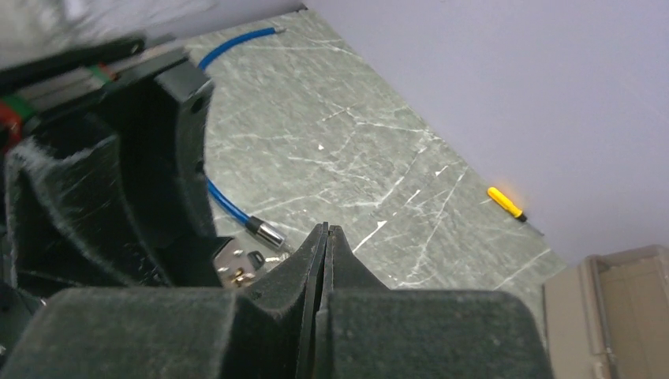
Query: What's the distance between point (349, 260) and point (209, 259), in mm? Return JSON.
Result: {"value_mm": 64}
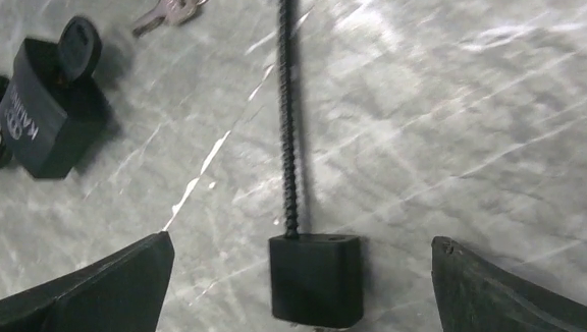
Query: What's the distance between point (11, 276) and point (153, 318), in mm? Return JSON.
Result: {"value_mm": 198}
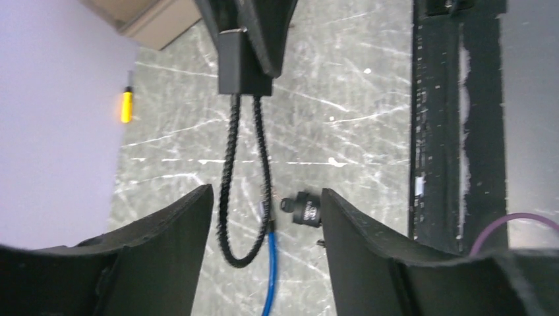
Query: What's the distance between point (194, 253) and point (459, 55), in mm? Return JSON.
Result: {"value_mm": 513}
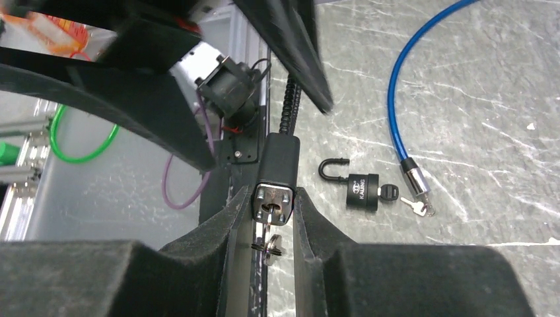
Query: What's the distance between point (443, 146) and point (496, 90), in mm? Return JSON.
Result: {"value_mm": 139}
